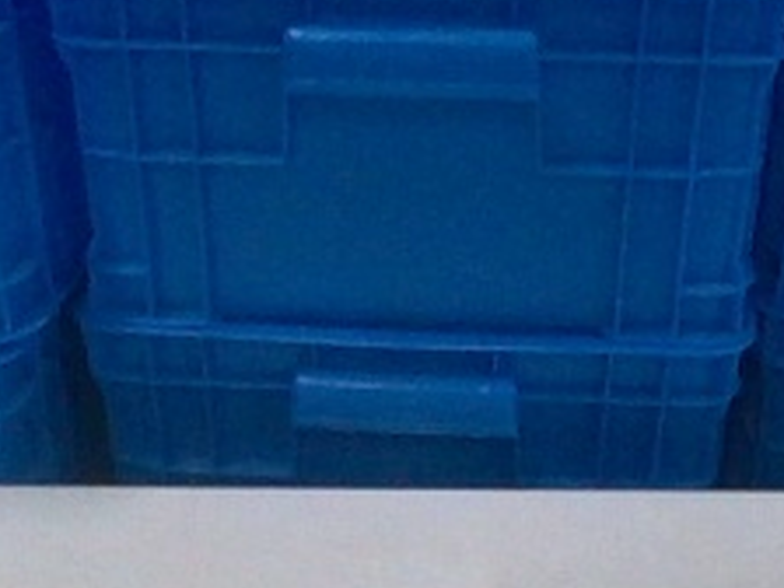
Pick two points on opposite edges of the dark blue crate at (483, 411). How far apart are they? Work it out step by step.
Actual size ≈ 29.1 cm
Edges: (107, 399), (723, 420)
Size in pixels = √((723 − 107)² + (420 − 399)²) = 616 px
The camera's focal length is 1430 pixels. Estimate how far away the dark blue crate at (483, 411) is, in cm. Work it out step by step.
Distance from the camera = focal length × actual size ÷ size in pixels = 1430 × 29.1 ÷ 616 = 67.6 cm
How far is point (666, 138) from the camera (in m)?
0.60
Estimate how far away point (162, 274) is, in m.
0.64
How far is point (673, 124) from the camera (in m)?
0.59
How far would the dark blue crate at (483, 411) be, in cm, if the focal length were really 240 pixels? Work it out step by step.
Distance from the camera = focal length × actual size ÷ size in pixels = 240 × 29.1 ÷ 616 = 11.3 cm
